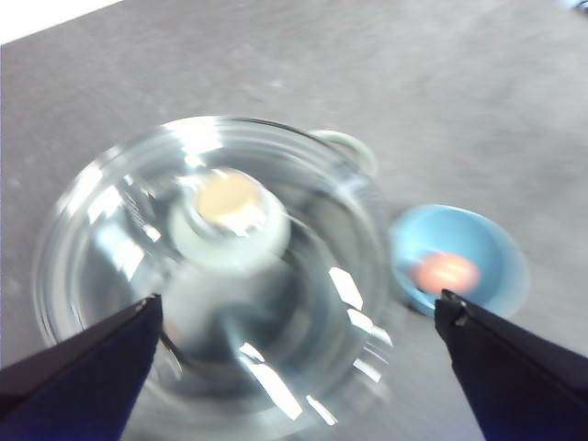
Depth comparison between the spot at (554, 296) and the spot at (196, 40): which is farther?
Answer:
That's the spot at (196, 40).
Depth comparison between the spot at (526, 316) and the spot at (335, 166): which is farther?
Answer:
That's the spot at (526, 316).
Depth comparison between the spot at (40, 320) and the spot at (51, 18): which is farther?
Answer:
That's the spot at (51, 18).
Along the viewing direction, how far away is the spot at (295, 210)? Round it.
Answer:
Roughly 15 inches from the viewpoint.
How distant is the spot at (526, 316) from the spot at (51, 18)? Round it.
Answer:
Straight line: 29 inches.
How far would I have to move to get from the spot at (196, 40) to the spot at (40, 320) in a straight line? Round it.
Answer:
approx 19 inches
